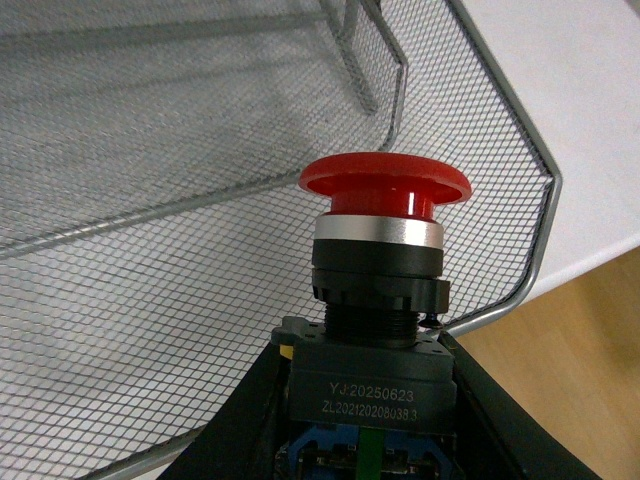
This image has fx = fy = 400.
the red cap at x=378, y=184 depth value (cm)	8
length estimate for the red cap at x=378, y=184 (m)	0.04
